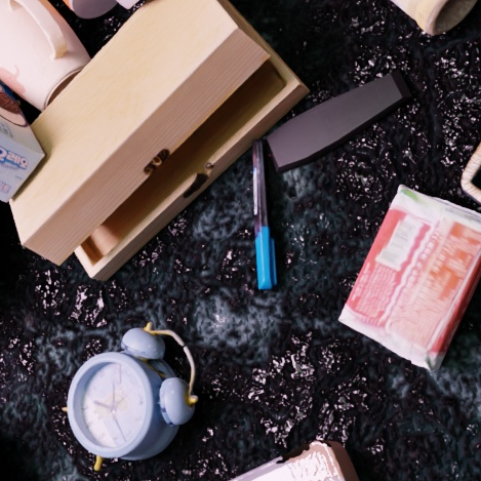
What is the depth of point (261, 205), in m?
0.757
